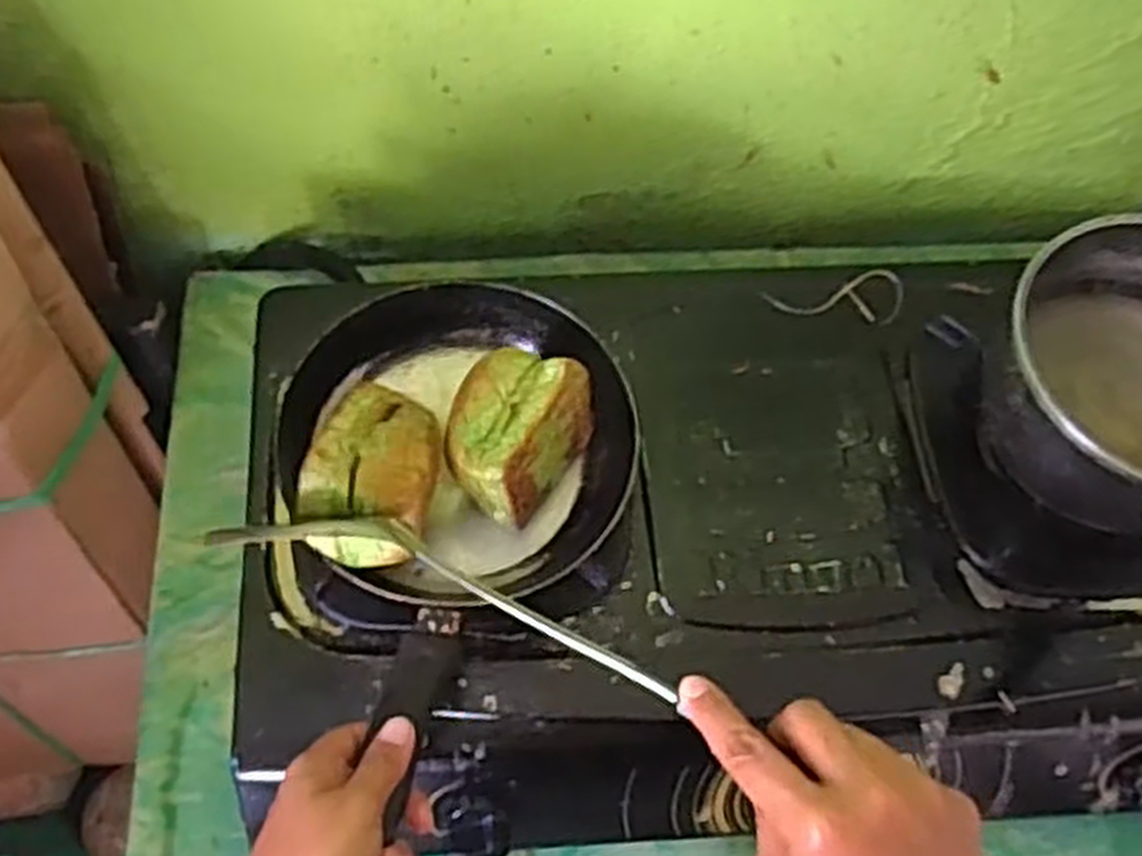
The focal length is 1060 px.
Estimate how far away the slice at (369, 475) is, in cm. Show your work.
Endpoints: (367, 380), (367, 570)
Physical span ≈ 10.8 cm
Span in pixels = 570 - 380 = 190 px
Distance = focal length × physical span / span in pixels = 1060 × 10.8 / 190 = 60.3 cm
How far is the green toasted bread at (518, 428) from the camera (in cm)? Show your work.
Endpoints: (515, 348), (517, 530)
Physical span ≈ 10.8 cm
Span in pixels = √((517 - 515)² + (530 - 348)²) = 182 px
Distance = focal length × physical span / span in pixels = 1060 × 10.8 / 182 = 62.9 cm
